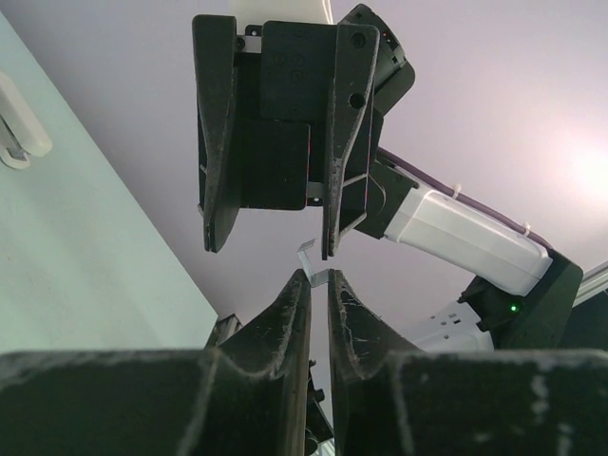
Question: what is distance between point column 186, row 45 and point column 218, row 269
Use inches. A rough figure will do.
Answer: 15 inches

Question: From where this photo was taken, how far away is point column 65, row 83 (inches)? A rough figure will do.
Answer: 26 inches

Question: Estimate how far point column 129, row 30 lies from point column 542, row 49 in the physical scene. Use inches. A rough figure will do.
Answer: 26 inches

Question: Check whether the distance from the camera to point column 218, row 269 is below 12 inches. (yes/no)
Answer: no

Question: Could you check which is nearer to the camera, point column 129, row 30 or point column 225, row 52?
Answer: point column 225, row 52

